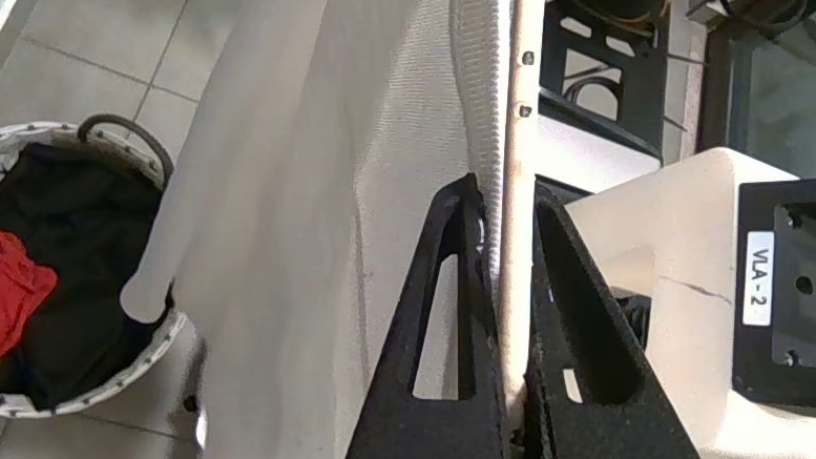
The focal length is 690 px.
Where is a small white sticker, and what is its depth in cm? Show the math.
Location: (756, 310)
Endpoints: (757, 326), (759, 231)
Size in the image = sqrt((759 - 757)^2 + (326 - 231)^2) = 95 px
Real size ≈ 3.9 cm
Distance = focal length * real size / size in the image = 690 * 3.9 / 95 = 28.3 cm
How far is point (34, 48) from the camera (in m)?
1.279
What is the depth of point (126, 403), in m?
1.055
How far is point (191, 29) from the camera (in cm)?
137.3
